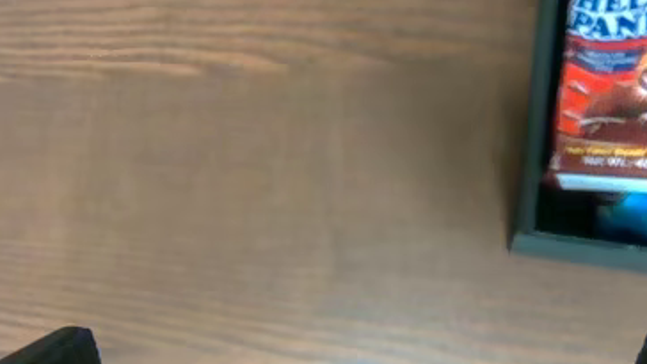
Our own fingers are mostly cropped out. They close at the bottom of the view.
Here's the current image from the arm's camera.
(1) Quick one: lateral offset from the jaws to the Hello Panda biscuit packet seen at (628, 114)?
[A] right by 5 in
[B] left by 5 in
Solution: A
